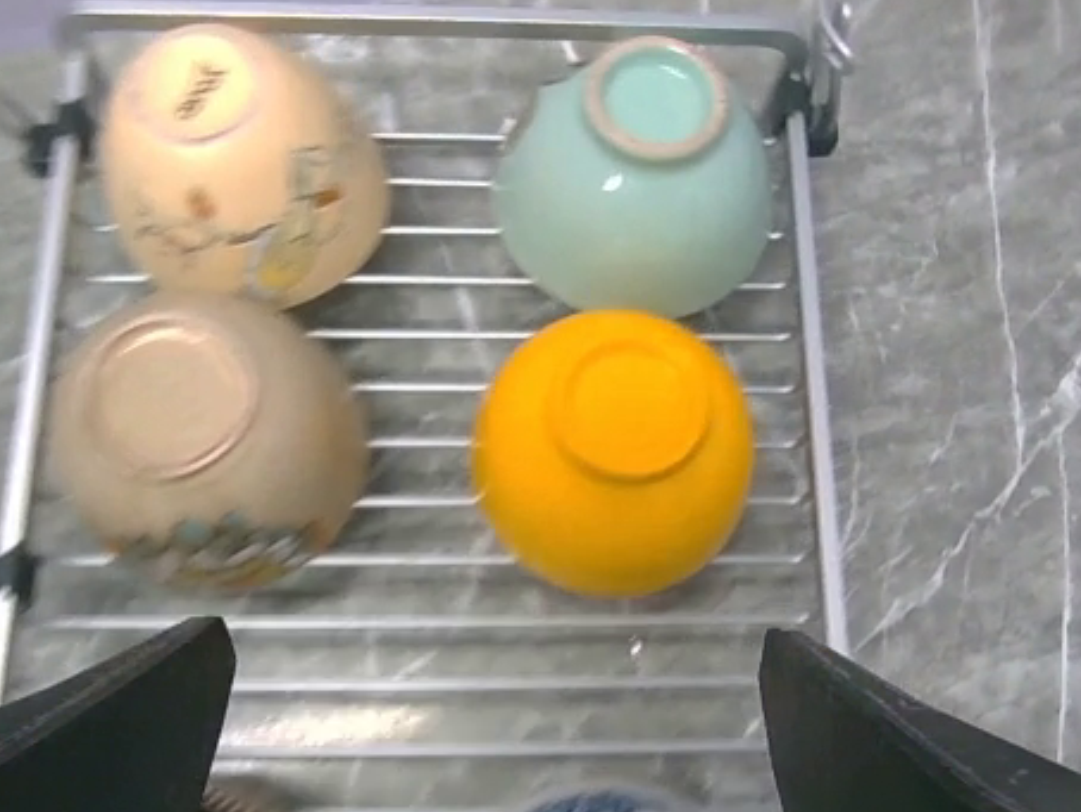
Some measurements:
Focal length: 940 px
> Ranking the yellow bowl and the rack by distance from the camera, which comes out farther?
rack
> How wide is the yellow bowl, so I know how far to open the claw, in m? Digits only.
0.100
> How distant is the yellow bowl @ (610,451) from the rack @ (420,684), in m? Digits only.
0.139
